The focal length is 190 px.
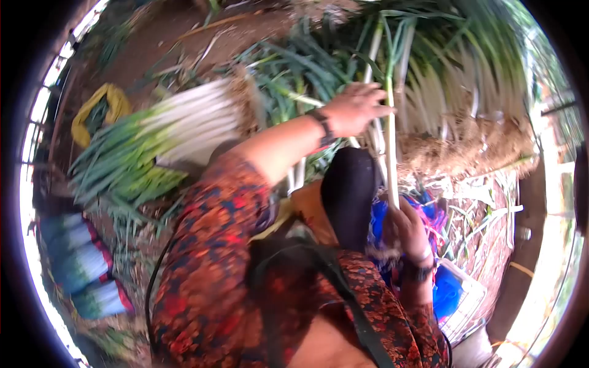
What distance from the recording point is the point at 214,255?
0.158 m

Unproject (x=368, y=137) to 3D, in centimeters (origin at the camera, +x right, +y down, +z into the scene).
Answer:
(29.3, -22.6, 77.1)

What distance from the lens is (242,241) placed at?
0.654 feet

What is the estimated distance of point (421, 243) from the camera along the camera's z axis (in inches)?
11.54

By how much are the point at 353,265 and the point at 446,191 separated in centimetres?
76.0

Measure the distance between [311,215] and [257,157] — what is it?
0.234 metres

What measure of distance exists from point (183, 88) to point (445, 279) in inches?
66.30

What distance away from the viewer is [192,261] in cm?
14.6

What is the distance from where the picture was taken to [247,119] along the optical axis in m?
0.481

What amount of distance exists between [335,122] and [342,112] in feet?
0.087

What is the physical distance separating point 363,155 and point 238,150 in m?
0.236

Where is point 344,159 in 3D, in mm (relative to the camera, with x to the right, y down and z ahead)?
(85, -58, 364)

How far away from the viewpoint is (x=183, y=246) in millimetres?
155

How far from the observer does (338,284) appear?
0.214m

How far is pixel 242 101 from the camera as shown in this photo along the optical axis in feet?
1.563

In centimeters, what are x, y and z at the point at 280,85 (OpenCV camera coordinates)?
(-10.2, -49.6, 80.0)

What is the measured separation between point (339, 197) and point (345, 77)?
60.9 cm

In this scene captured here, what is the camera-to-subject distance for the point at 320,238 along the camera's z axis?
0.392m
